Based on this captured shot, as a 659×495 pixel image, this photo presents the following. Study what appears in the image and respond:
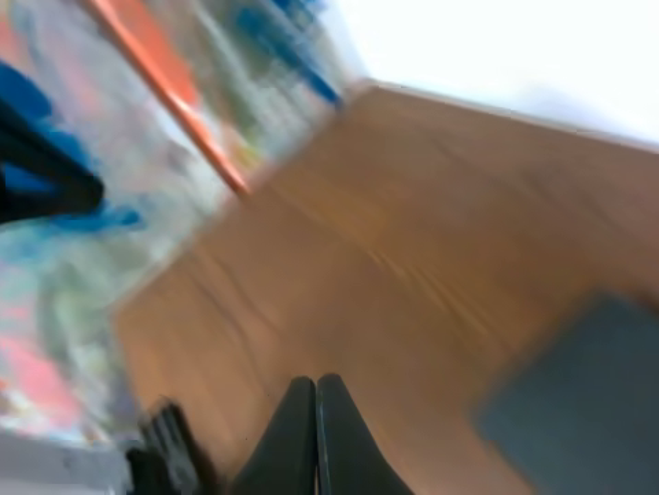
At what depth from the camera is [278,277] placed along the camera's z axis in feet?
2.56

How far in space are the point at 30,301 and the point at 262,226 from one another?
0.51 m

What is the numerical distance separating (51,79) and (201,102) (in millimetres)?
273

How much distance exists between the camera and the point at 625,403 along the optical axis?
375 mm

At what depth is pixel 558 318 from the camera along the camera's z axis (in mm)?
525

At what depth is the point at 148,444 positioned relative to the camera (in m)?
0.65

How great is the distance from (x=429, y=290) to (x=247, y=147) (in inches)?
22.98

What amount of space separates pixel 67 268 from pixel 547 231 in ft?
2.92

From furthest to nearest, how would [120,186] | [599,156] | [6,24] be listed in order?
[120,186] > [6,24] > [599,156]

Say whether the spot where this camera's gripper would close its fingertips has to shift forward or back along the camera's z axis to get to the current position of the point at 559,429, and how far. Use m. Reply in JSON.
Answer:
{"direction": "forward", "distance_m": 0.289}

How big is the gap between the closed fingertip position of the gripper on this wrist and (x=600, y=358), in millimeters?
400

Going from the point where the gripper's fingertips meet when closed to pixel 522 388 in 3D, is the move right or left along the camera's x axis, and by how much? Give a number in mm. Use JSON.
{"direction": "right", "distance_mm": 182}

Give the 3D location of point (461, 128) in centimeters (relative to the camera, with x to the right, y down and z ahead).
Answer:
(23.4, -21.1, 80.0)

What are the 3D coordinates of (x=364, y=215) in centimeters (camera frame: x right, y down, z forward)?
(6.0, -5.6, 77.9)

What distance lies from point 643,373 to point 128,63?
34.94 inches

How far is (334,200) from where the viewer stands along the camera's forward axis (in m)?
0.84

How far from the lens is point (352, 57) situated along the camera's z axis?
40.89 inches

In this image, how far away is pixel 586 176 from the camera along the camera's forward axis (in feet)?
2.05

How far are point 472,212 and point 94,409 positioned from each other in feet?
3.31

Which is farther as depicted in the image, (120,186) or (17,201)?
(120,186)

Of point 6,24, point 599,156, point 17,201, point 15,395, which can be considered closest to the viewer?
point 17,201

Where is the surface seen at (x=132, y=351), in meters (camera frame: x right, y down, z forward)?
(-0.379, 0.199, 0.837)

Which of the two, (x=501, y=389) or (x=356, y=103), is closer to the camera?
(x=501, y=389)

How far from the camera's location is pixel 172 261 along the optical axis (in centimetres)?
96.0

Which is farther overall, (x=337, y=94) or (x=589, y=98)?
(x=337, y=94)

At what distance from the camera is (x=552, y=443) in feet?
1.25

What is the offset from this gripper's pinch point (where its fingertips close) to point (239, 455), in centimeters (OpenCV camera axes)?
(-11.7, 24.7, 50.1)
